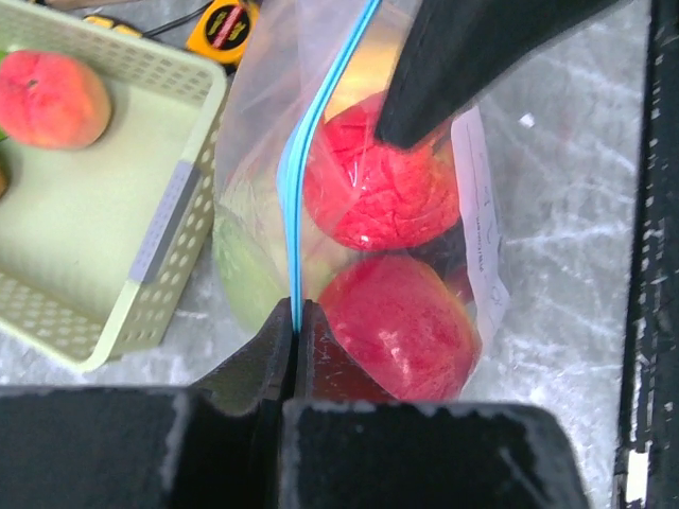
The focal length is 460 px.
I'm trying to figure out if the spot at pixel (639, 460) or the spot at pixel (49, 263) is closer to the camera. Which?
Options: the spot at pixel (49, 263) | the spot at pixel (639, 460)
the spot at pixel (639, 460)
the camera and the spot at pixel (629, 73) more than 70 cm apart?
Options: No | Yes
No
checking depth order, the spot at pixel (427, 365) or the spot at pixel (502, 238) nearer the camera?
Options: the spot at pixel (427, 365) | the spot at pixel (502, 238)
the spot at pixel (427, 365)
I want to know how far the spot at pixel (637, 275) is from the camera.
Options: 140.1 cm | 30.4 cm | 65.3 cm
30.4 cm
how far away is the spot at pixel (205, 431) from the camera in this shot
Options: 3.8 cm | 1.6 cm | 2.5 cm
3.8 cm
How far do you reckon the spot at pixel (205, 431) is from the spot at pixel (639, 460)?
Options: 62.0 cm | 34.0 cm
34.0 cm
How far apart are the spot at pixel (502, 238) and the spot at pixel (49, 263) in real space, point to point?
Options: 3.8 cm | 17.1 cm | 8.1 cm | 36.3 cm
36.3 cm
